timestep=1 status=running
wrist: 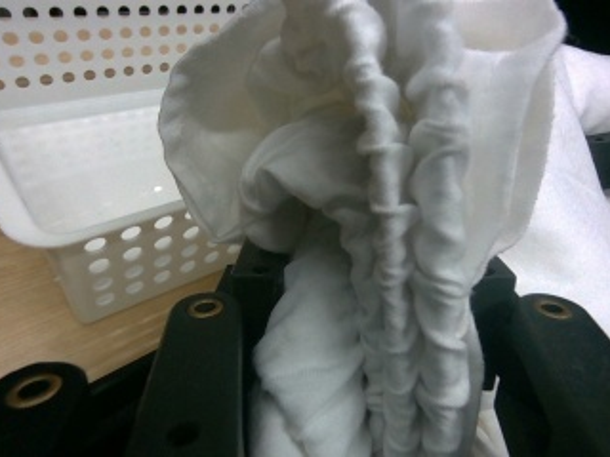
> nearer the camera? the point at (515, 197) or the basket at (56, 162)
the point at (515, 197)
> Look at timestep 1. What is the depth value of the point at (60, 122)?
31.0cm
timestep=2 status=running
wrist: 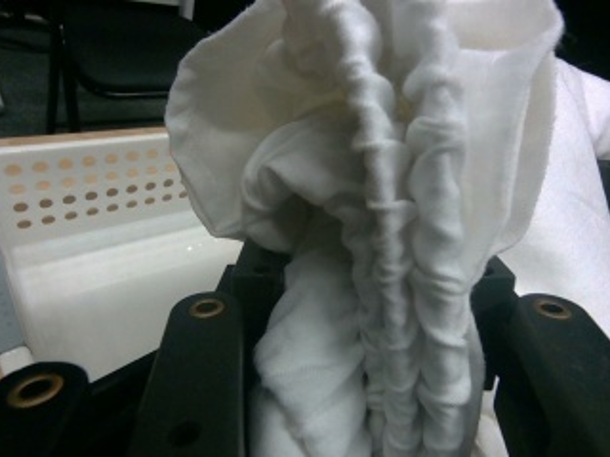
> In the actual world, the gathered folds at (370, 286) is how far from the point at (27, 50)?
196.0cm
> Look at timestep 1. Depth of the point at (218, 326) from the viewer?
6.8cm
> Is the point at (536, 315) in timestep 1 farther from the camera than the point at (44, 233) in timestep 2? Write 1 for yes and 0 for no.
0
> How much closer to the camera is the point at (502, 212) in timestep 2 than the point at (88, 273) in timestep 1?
12.4cm
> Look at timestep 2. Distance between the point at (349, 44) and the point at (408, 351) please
4.7cm
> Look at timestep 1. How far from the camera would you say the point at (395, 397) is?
6.5cm
